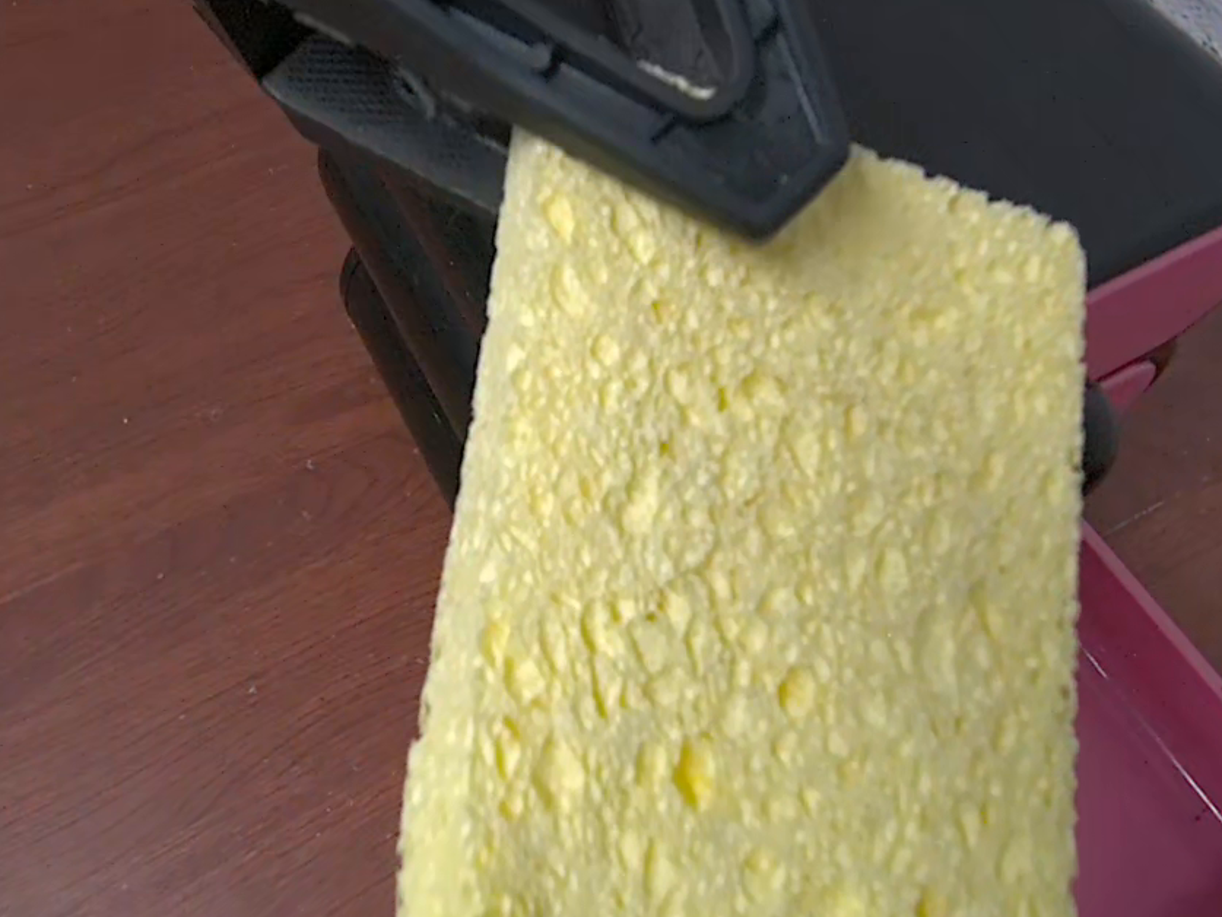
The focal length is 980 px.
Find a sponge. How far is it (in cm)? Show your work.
Pixel: (759, 682)
Endpoints: (412, 747), (1076, 748)
Apparent span = sqrt((1076 - 412)**2 + (748 - 747)**2) = 664 px
Physical span ~ 7.3 cm
Depth = focal length * physical span / apparent span = 980 * 7.3 / 664 = 10.8 cm
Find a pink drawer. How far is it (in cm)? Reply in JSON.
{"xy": [1197, 815], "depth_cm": 33.1}
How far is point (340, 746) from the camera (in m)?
0.330
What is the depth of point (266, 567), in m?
0.360
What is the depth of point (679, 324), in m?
0.114
